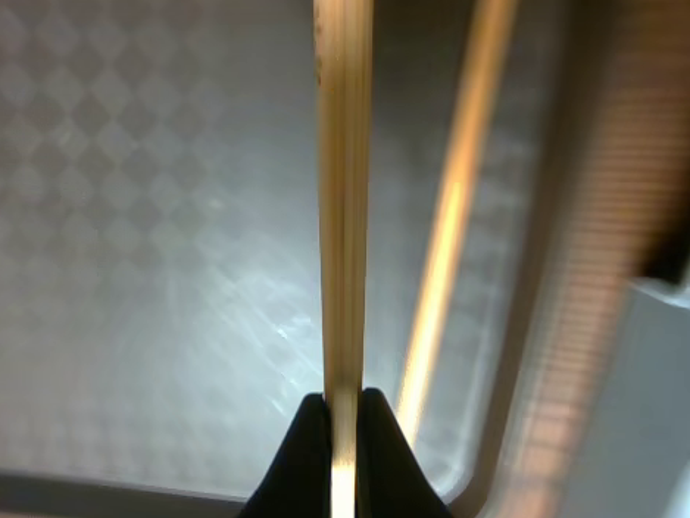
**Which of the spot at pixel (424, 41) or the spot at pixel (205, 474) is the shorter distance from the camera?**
the spot at pixel (424, 41)

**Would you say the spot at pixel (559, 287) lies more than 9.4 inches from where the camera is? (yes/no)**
no

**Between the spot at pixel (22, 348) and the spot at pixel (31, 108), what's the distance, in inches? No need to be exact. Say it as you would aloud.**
four inches

